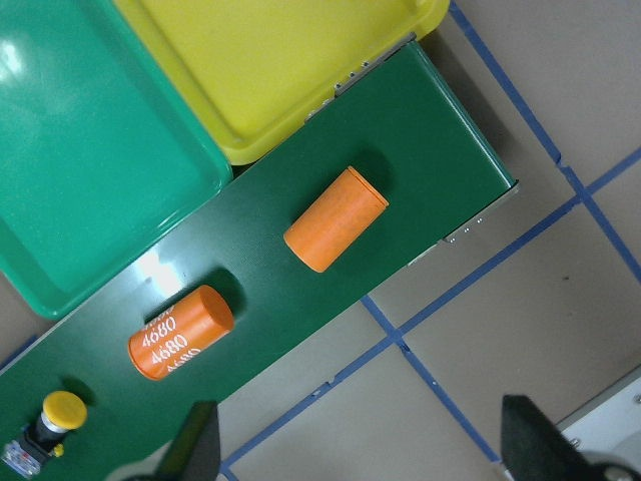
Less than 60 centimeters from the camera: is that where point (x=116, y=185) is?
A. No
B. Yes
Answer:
B
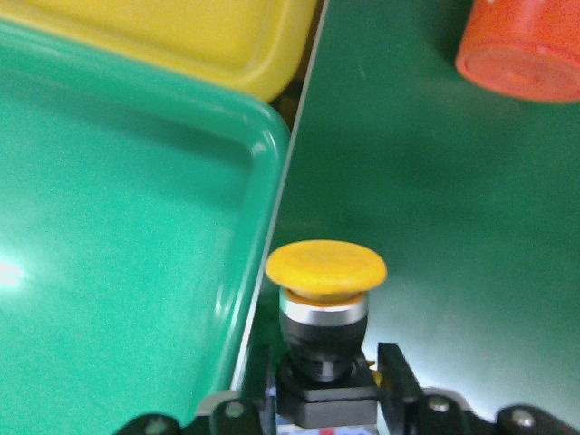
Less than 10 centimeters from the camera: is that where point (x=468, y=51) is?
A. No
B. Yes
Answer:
A
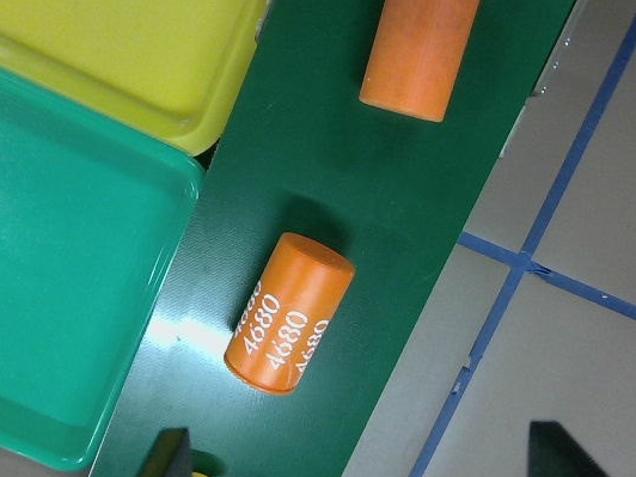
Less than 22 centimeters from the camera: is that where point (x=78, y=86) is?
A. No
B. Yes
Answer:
A
